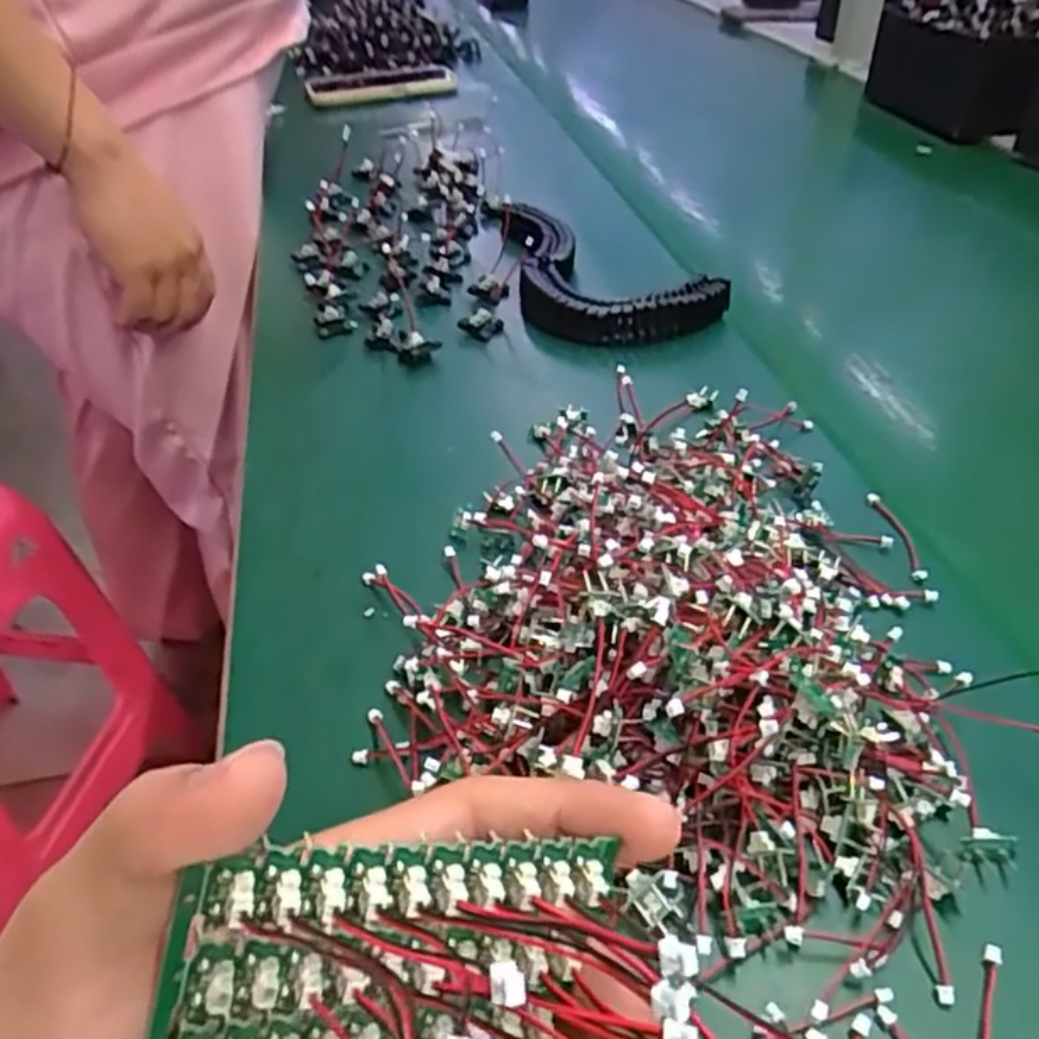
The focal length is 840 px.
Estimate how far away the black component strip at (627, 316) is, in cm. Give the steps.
Edge pixels: (487, 215), (728, 307)
Physical span ≈ 17.6 cm
Span in pixels = √((728 − 487)² + (307 − 215)²) = 258 px
Distance = focal length × physical span / span in pixels = 840 × 17.6 / 258 = 57.3 cm
